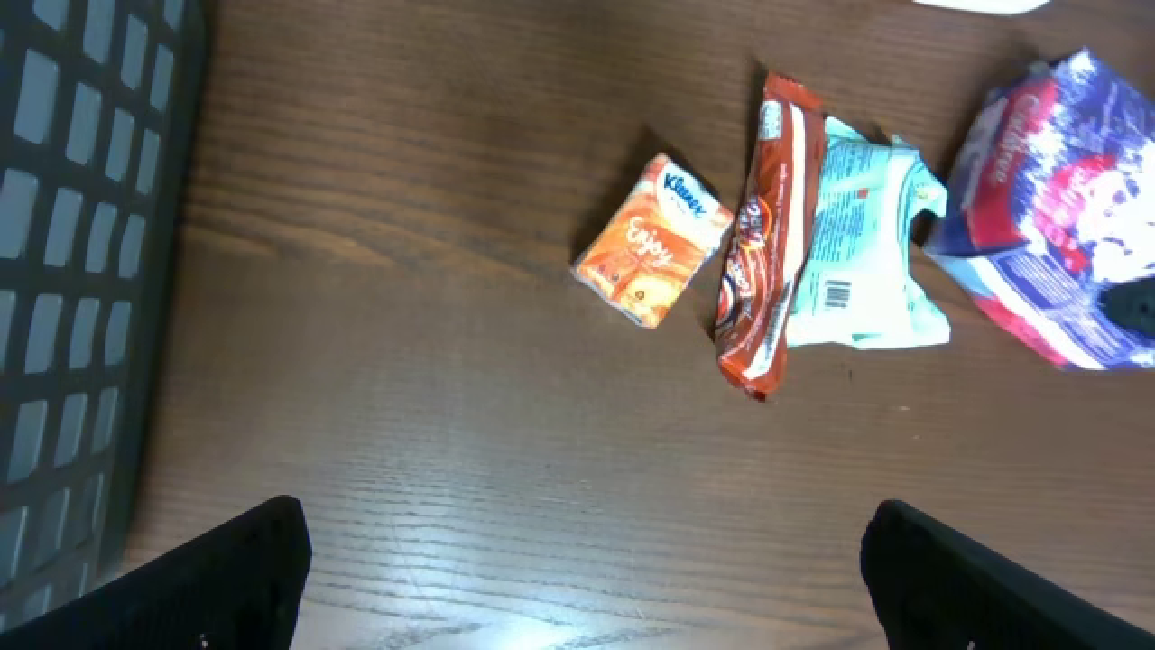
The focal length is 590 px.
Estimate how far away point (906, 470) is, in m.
0.334
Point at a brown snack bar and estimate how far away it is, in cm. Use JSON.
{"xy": [776, 215], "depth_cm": 29.6}
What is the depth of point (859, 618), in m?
0.328
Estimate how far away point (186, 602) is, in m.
0.072
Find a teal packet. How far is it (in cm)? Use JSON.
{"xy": [863, 307], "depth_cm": 29.4}
